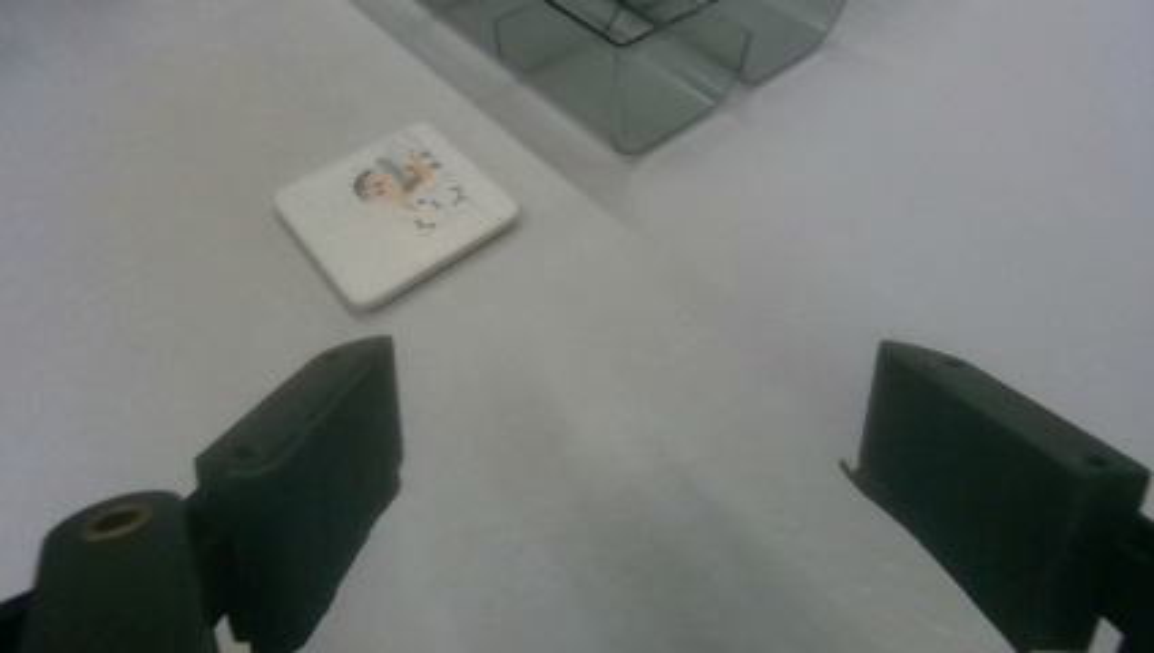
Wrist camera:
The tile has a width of 5.8 centimetres.
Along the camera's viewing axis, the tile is 18.1 centimetres out.
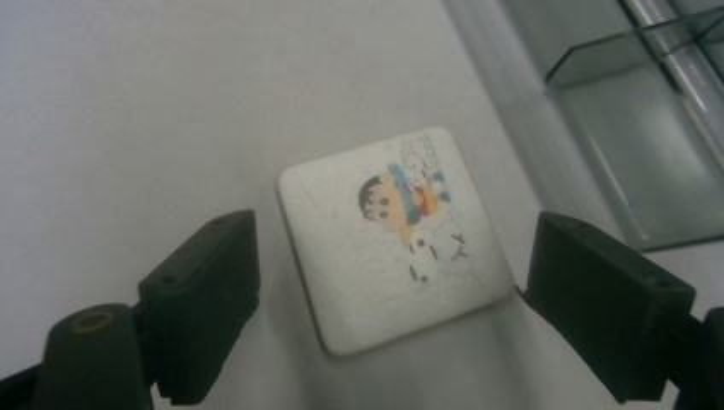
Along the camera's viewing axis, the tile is 11.1 centimetres out.
